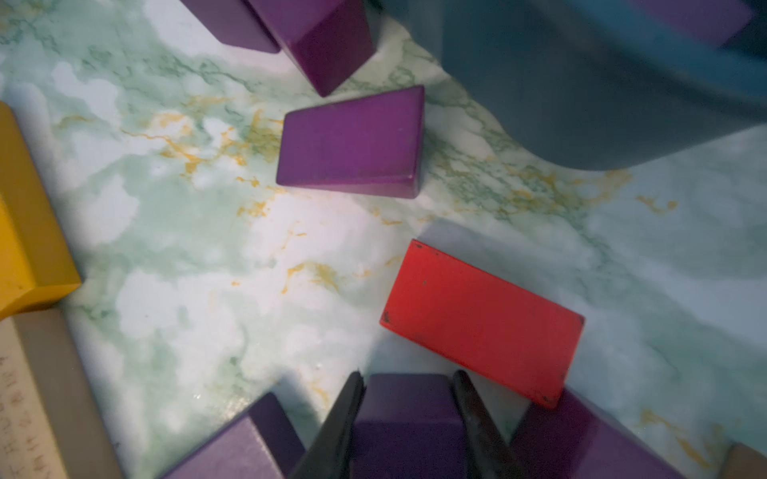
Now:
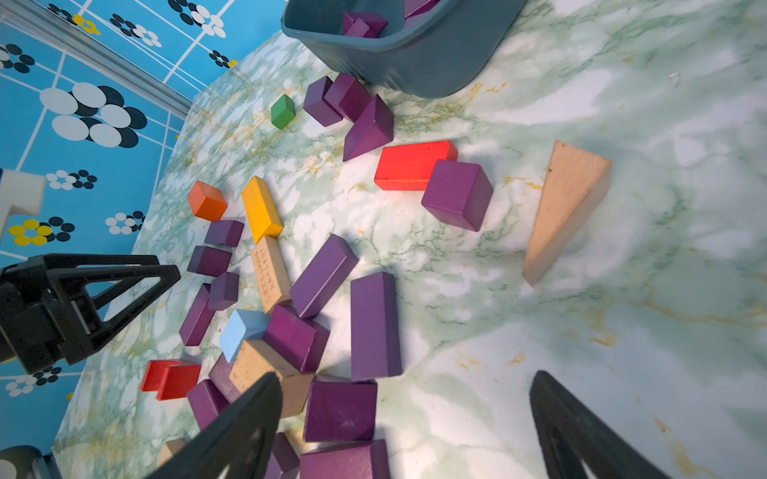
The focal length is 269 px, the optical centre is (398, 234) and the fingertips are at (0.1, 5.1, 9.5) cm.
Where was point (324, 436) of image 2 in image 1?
out of view
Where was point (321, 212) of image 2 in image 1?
[206, 291]
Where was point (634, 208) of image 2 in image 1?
out of view
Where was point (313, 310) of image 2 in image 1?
out of view
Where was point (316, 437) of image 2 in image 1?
out of view
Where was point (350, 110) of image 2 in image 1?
[315, 55]
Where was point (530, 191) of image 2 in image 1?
[678, 456]
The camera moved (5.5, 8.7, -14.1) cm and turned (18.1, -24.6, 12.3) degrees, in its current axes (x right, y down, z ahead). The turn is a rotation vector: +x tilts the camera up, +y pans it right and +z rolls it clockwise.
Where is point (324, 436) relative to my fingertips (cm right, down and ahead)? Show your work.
Match in image 1: out of view, so can't triangulate
Depth ≈ 15.6 cm
Right of the camera ≈ -4.3 cm
Down from the camera ≈ 11.0 cm
From the fingertips = (right, down, depth) − fingertips = (-4.3, 11.0, 15.6) − (0.1, 5.1, 9.5) = (-4.4, 5.9, 6.1) cm
Between the fingers? no
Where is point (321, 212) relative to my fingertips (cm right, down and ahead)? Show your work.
Match in image 1: (206, 291)
Lens distortion: small
With the camera's turn undone = (206, 291) rotated by (-18.1, 24.6, -12.3) degrees = (356, 398)
Disparity in y = 398 − 212 = 186 px
Pixels from centre = 398 − 234 = 164 px
Depth = (focal length × move down − pixels from centre × move ahead) ÷ disparity = (269 × 8.7 − 164 × (-14.1)) ÷ 186 = (2340.3 − (-2312.4)) ÷ 186 = 4652.7 ÷ 186 = 25.0 cm
Right of the camera = (x − centre x) × depth ÷ focal length = (321 − 398) × 25.0 ÷ 269 = -7.2 cm
Down from the camera = (y − centre y) × depth ÷ focal length = (212 − 234) × 25.0 ÷ 269 = -2.0 cm
From the fingertips = (right, down, depth) − fingertips = (-7.2, -2.0, 25.0) − (0.1, 5.1, 9.5) = (-7.3, -7.1, 15.5) cm
Between the fingers? no
